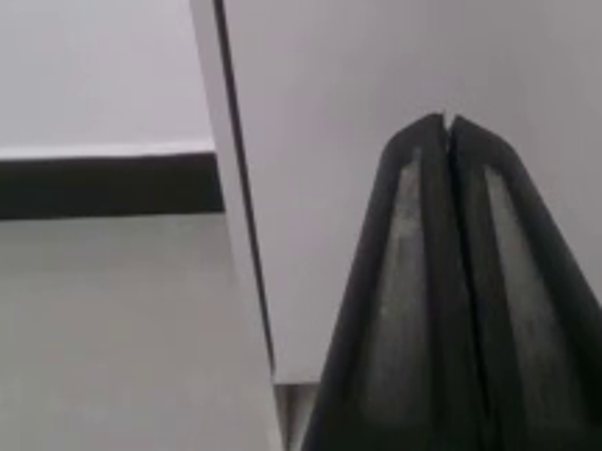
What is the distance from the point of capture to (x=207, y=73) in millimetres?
353

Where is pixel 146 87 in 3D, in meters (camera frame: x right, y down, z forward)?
(-0.117, -0.106, 0.690)

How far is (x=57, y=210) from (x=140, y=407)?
19.2 cm

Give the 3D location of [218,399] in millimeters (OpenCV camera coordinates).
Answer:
(-61, 128, 678)

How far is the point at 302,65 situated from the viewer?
0.353 m

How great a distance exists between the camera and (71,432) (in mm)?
671

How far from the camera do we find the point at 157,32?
651 millimetres

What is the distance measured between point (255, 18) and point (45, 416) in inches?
17.31

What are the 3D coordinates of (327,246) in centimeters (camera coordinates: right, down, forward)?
(1.2, 0.9, 43.6)

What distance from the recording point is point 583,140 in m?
0.386

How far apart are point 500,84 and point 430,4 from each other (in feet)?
0.167

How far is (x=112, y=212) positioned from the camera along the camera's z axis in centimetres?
77.1

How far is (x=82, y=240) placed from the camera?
769 millimetres

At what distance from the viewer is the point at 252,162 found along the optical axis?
39.1 centimetres

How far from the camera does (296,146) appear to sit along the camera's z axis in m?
0.385
